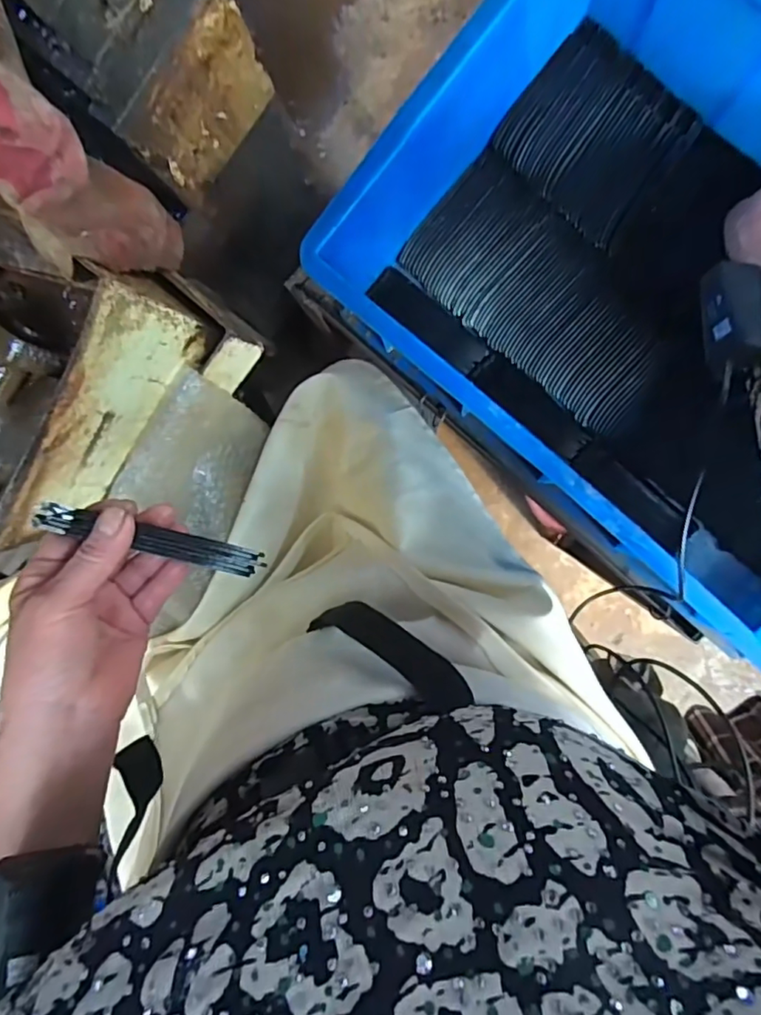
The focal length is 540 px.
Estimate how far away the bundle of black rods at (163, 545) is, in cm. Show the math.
Edges: (34, 513), (265, 564)
Real span ≈ 14.1 cm
Apparent span = √((265 - 34)² + (564 - 513)²) = 237 px
Depth = focal length × real span / apparent span = 540 × 14.1 / 237 = 32.1 cm
